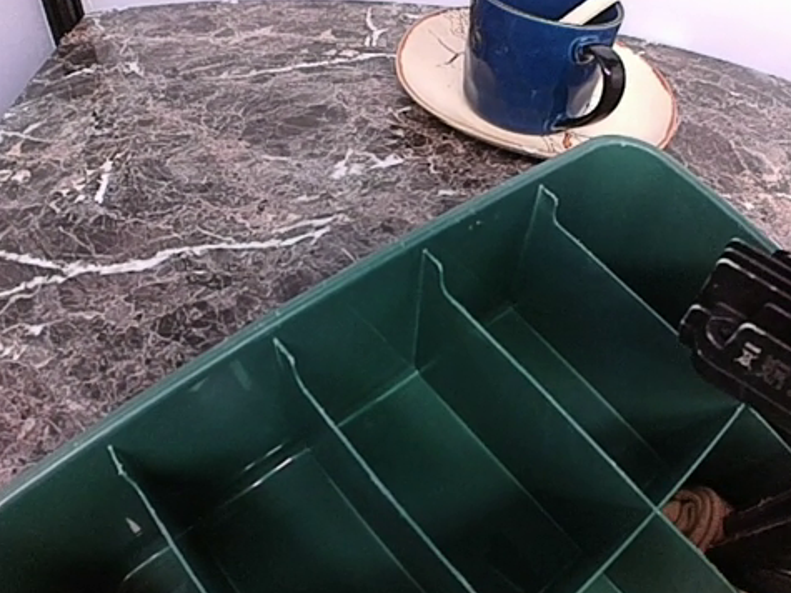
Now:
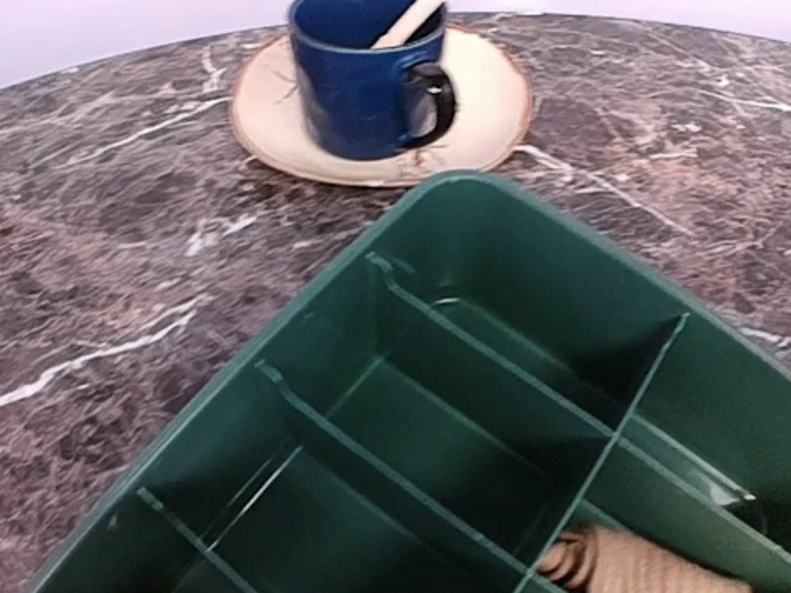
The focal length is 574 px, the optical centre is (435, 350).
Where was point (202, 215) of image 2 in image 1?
[350, 147]
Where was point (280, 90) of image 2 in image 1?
[442, 56]
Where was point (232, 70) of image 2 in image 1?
[392, 33]
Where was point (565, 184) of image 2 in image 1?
hidden
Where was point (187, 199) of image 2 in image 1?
[337, 130]
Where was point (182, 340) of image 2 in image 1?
[312, 250]
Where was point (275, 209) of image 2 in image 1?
[424, 156]
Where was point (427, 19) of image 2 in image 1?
[603, 10]
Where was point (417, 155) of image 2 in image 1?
[566, 139]
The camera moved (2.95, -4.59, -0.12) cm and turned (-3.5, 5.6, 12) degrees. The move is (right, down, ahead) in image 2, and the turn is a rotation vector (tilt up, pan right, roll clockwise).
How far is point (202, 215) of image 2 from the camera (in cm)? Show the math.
Same point in image 1: (350, 147)
Lens distortion: too large to triangulate
Depth by eye ≈ 31.6 cm
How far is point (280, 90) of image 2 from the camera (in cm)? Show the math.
Same point in image 1: (442, 56)
Lens distortion: too large to triangulate
Depth by eye ≈ 35.8 cm
